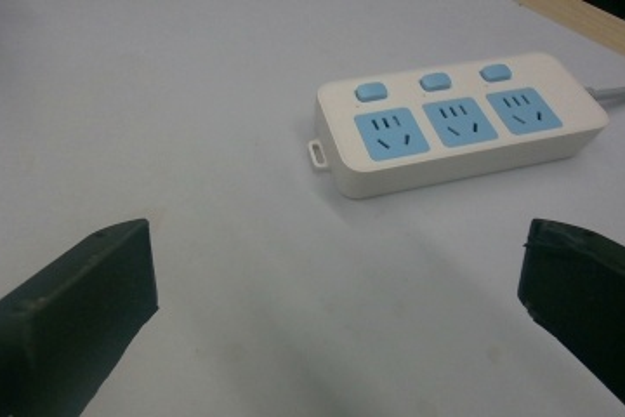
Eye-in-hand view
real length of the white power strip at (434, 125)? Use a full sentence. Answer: Measured along its longest side, the white power strip at (434, 125) is about 17.3 centimeters.
